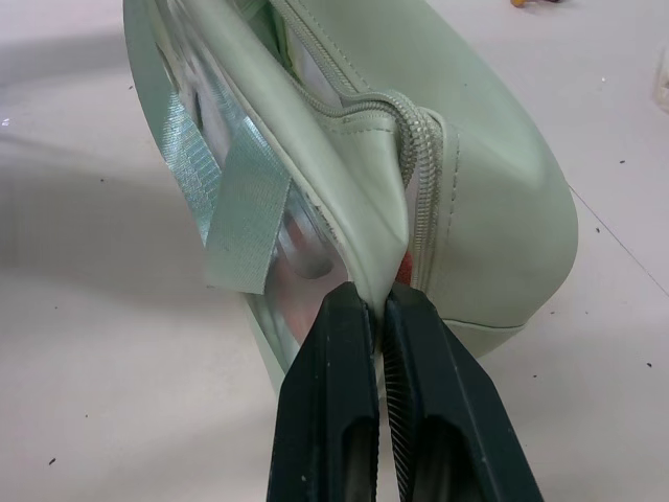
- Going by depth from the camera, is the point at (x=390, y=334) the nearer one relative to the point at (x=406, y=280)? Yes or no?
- Yes.
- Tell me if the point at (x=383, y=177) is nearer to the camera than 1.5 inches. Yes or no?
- No.
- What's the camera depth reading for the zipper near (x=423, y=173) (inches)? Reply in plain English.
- The depth of the zipper near (x=423, y=173) is 3.6 inches.
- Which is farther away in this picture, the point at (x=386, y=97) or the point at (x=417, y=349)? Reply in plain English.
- Of the point at (x=386, y=97) and the point at (x=417, y=349), the more distant from the viewpoint is the point at (x=386, y=97).
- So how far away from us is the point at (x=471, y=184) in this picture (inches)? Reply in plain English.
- The camera is separated from the point at (x=471, y=184) by 3.7 inches.
